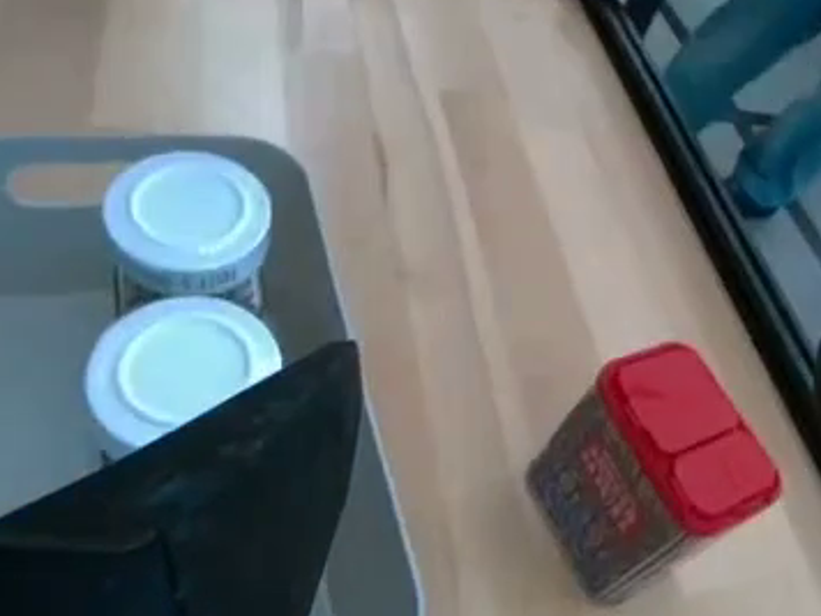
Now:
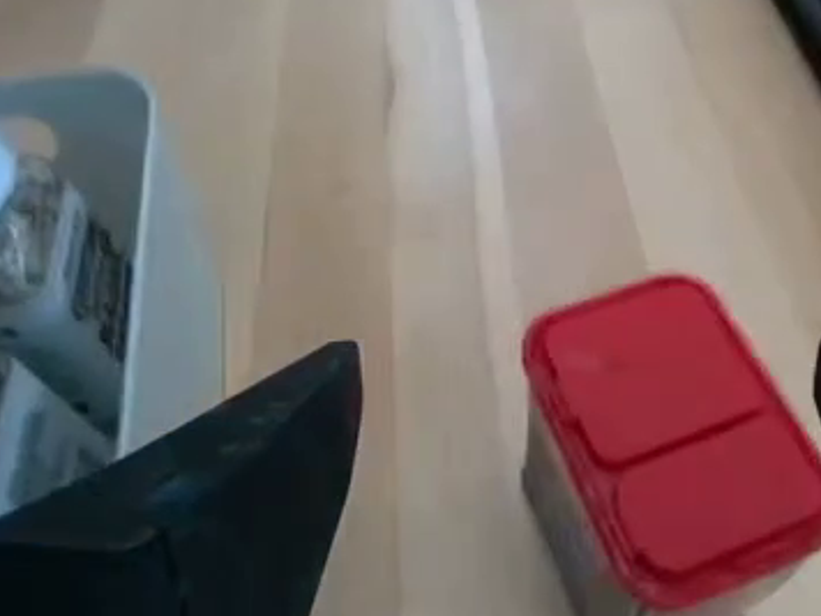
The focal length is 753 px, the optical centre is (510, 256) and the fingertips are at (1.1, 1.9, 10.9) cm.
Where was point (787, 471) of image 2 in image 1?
[753, 463]
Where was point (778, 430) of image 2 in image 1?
[746, 438]
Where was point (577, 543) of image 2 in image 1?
[591, 516]
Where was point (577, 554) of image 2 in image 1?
[586, 526]
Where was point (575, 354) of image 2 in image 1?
[637, 388]
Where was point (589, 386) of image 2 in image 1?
[648, 408]
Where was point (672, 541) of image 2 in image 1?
[706, 498]
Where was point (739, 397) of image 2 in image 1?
[725, 418]
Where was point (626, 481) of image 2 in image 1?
[678, 464]
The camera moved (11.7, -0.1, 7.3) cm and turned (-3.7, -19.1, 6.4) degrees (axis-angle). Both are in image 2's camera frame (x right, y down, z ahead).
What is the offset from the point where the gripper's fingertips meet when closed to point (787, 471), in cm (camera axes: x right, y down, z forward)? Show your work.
Same point in image 1: (753, 463)
Lens distortion: small
With the camera's turn undone = (753, 463) rotated by (3.7, 19.1, -6.4) degrees = (1094, 397)
Shift in x = 1094 - 787 = 307 px
Pixels from centre = 1094 - 510 = 584 px
Depth = (focal length · move right - pixels from centre · move ahead) / shift = (753 · 11.7 - 584 · 7.3) / 307 = (8810.1 - 4263.2) / 307 = 4546.9 / 307 = 14.8 cm
Right of the camera = (x - centre x) · depth / focal length = (787 - 510) · 14.8 / 753 = 5.4 cm
Down from the camera = (y - centre y) · depth / focal length = (471 - 256) · 14.8 / 753 = 4.2 cm
From the fingertips = (right, down, depth) - fingertips = (5.4, 4.2, 14.8) - (1.1, 1.9, 10.9) = (4.3, 2.3, 3.9) cm
Would closing now pinch that exact spot? no
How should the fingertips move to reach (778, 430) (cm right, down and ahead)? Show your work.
Same point in image 1: (746, 438)
Lens distortion: small
With the camera's turn undone = (746, 438) rotated by (3.7, 19.1, -6.4) degrees = (1082, 369)
Shift in x = 1082 - 778 = 304 px
Pixels from centre = 1082 - 510 = 572 px
Depth = (focal length · move right - pixels from centre · move ahead) / shift = (753 · 11.7 - 572 · 7.3) / 304 = (8810.1 - 4175.6) / 304 = 4634.5 / 304 = 15.2 cm
Right of the camera = (x - centre x) · depth / focal length = (778 - 510) · 15.2 / 753 = 5.4 cm
Down from the camera = (y - centre y) · depth / focal length = (430 - 256) · 15.2 / 753 = 3.5 cm
From the fingertips = (right, down, depth) - fingertips = (5.4, 3.5, 15.2) - (1.1, 1.9, 10.9) = (4.3, 1.6, 4.3) cm
Would closing now pinch that exact spot? no
